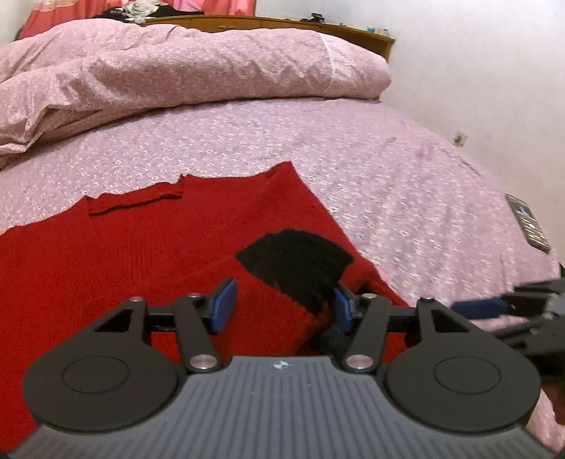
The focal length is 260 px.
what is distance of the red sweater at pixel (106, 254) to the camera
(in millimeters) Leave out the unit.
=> 217
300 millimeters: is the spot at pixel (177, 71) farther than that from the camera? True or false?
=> True.
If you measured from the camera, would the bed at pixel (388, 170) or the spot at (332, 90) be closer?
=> bed at pixel (388, 170)
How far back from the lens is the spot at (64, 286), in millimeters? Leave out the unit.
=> 177
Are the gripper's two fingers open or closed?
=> The gripper is open, with a gap between its two blue-tipped fingers.
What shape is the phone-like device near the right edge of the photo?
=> It is a long, thin rectangle with rounded corners.
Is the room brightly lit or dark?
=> The room is brightly lit.
